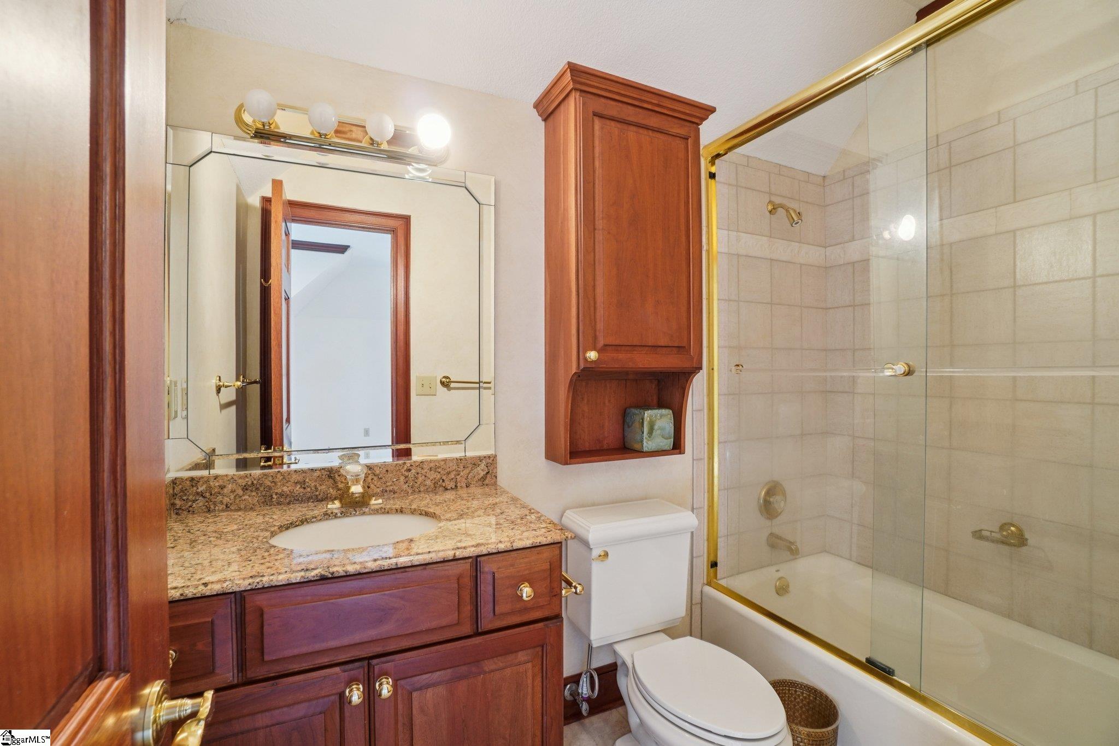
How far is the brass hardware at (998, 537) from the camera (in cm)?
160.7
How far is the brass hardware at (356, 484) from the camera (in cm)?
129.6
